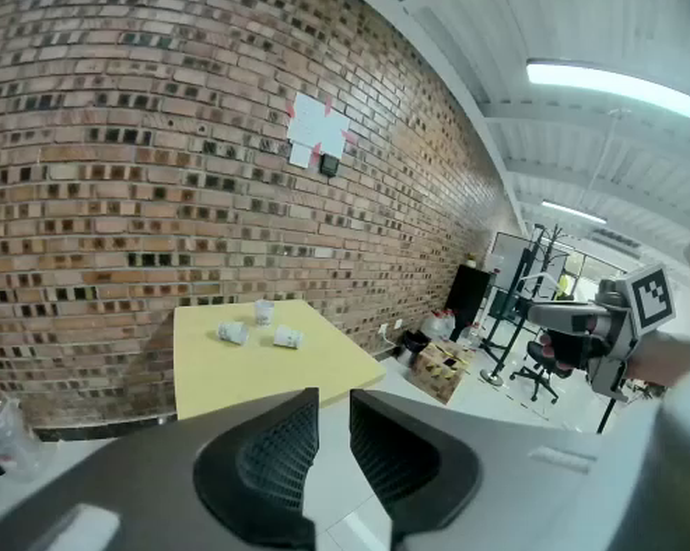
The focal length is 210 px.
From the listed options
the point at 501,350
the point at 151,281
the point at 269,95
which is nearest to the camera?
the point at 151,281

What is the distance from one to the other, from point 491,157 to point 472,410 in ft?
9.44

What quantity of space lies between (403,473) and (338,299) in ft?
4.04

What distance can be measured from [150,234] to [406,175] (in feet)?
4.64

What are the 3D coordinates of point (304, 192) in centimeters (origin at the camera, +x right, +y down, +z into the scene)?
(-18.0, -38.0, 91.8)

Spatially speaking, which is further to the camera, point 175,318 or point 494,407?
point 494,407

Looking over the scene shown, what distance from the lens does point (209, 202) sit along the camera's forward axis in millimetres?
677

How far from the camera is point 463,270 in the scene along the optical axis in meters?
2.47

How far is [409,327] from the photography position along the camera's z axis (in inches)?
83.61

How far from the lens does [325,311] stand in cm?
125.3

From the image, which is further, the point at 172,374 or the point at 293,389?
the point at 172,374

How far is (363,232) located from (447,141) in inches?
45.31

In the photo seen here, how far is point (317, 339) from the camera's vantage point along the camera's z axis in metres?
0.76

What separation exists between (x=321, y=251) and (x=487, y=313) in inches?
132.50

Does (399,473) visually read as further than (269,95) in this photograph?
No

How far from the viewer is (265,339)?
67.5 cm

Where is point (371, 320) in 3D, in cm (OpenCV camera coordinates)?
(20.9, 35.3, 161.4)

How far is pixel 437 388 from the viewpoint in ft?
5.01

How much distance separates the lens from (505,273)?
9.618 ft

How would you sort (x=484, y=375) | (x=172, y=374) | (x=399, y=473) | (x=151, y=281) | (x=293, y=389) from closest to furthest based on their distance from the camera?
1. (x=399, y=473)
2. (x=293, y=389)
3. (x=151, y=281)
4. (x=172, y=374)
5. (x=484, y=375)

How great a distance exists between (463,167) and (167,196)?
228.5 centimetres

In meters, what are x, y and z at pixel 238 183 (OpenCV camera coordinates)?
(-0.403, -0.358, 0.726)

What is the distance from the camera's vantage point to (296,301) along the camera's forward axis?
1053mm
